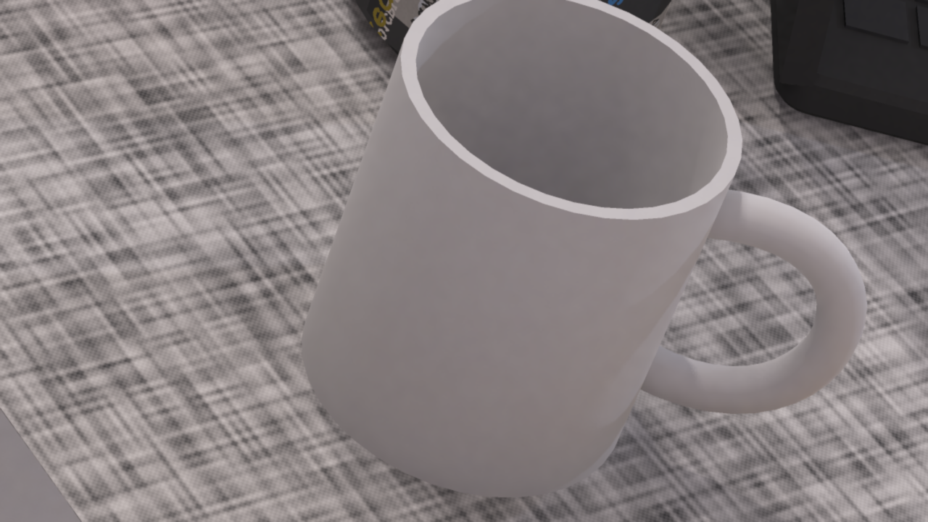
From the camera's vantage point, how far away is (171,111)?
2.536 feet

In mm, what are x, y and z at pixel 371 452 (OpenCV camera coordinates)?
(-18, 38, 711)

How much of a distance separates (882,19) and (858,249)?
2.94 inches

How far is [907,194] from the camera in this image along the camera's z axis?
0.828 metres

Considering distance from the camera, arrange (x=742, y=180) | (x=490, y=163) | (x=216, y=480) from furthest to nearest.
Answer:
(x=742, y=180) > (x=490, y=163) > (x=216, y=480)

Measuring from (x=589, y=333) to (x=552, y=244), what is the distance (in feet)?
0.084

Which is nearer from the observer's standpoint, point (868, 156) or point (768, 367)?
point (768, 367)

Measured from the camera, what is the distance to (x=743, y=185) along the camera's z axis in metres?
0.812

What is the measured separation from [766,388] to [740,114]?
12.9 centimetres

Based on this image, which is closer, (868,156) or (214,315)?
(214,315)

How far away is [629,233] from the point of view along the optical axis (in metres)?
0.668

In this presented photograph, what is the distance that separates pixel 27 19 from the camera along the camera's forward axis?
0.782 meters

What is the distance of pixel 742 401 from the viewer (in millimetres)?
720

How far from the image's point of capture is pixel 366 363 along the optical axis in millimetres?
702

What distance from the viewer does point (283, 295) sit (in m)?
0.739

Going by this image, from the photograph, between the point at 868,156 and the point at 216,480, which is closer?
the point at 216,480

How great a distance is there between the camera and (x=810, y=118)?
33.04 inches

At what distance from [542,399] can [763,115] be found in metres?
0.163

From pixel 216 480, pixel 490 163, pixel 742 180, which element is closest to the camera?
pixel 216 480

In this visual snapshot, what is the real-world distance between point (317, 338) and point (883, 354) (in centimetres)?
13.8

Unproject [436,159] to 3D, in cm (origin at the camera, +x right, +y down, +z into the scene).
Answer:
(-0.5, -1.9, 66.9)

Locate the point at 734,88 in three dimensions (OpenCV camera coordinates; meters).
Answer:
(0.064, -0.041, 0.840)

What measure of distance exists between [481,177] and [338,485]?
3.00 inches
